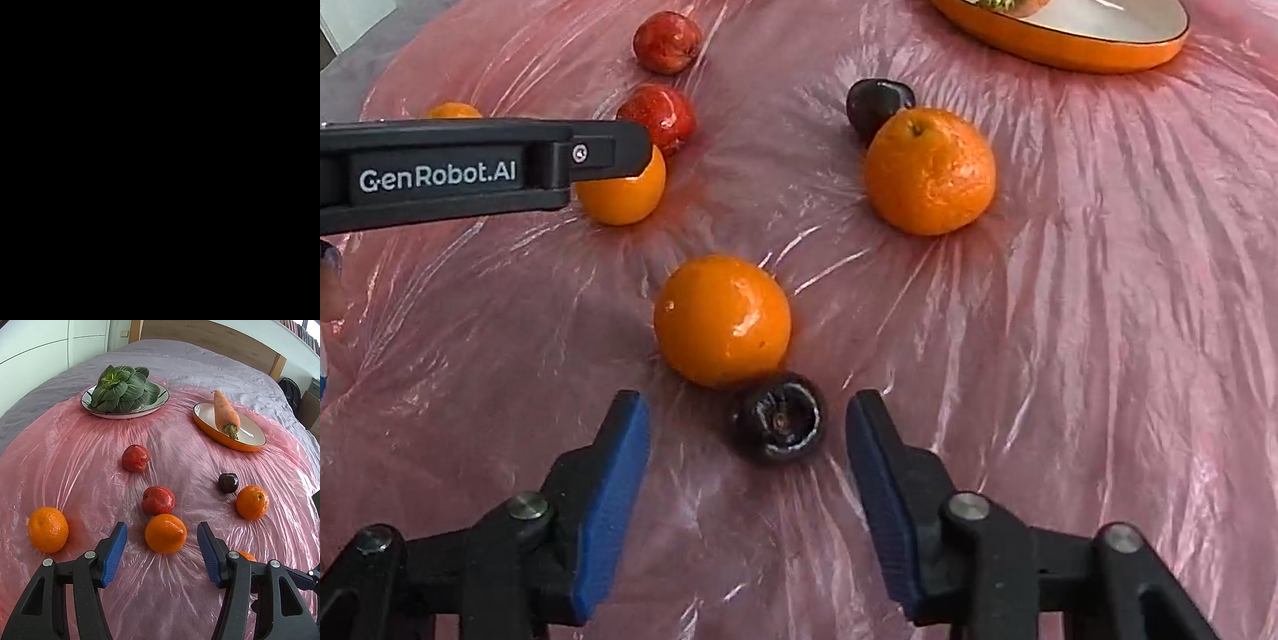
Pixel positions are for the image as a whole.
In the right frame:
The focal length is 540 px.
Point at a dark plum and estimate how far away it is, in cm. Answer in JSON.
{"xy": [778, 421], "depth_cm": 13.5}
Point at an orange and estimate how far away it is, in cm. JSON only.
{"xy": [722, 320], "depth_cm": 14.5}
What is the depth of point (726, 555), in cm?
12.5
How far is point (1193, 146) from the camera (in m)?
0.17
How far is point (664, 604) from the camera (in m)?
0.12
